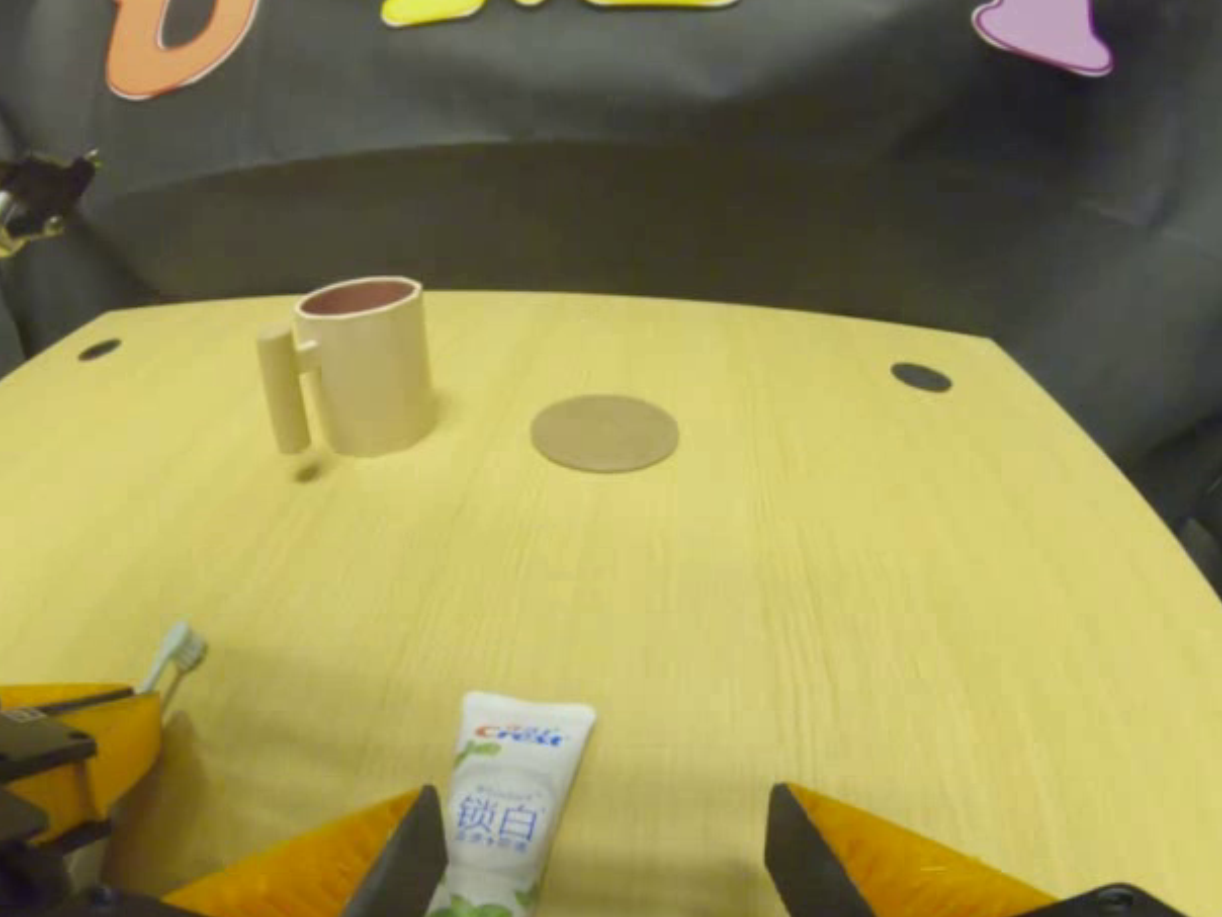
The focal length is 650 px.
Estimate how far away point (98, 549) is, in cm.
28.4
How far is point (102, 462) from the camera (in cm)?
35.1
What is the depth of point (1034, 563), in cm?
30.3
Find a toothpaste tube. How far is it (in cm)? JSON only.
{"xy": [494, 905], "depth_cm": 15.2}
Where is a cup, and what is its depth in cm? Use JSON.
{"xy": [363, 363], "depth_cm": 32.6}
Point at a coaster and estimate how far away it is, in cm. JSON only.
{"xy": [605, 432], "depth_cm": 39.0}
